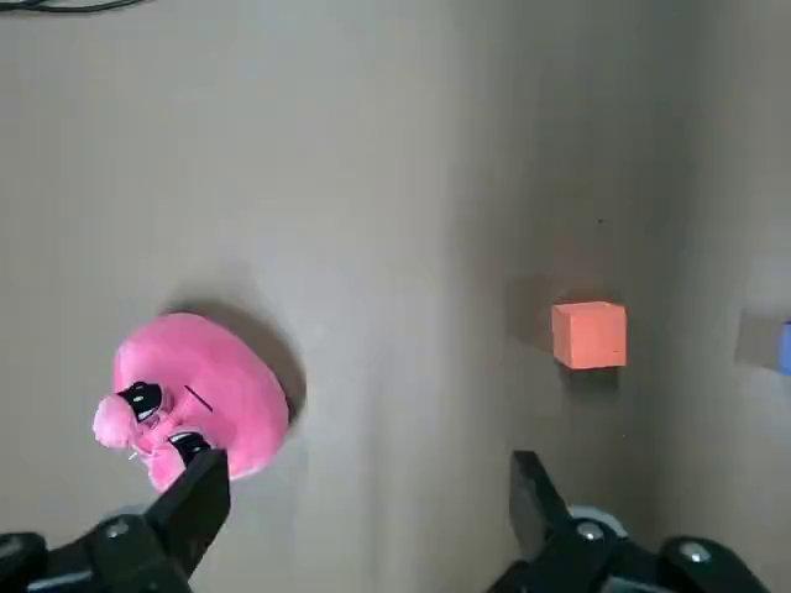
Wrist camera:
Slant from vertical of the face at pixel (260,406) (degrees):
16
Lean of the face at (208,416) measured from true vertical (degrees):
33
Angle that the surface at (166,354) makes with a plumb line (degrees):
39
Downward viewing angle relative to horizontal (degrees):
83
